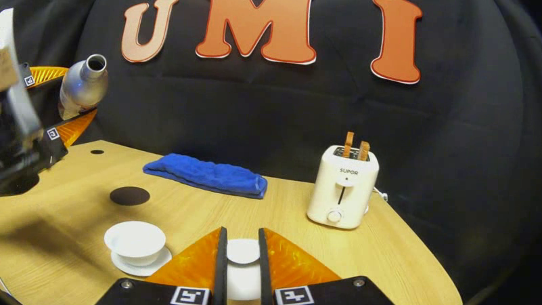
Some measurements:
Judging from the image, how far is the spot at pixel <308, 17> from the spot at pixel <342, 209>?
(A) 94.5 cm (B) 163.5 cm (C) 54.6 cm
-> (C) 54.6 cm
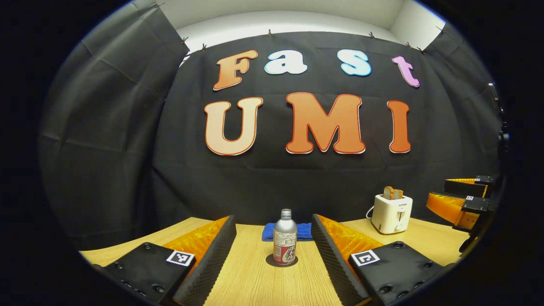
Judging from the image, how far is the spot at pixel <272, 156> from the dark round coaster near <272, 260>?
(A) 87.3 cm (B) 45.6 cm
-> (B) 45.6 cm
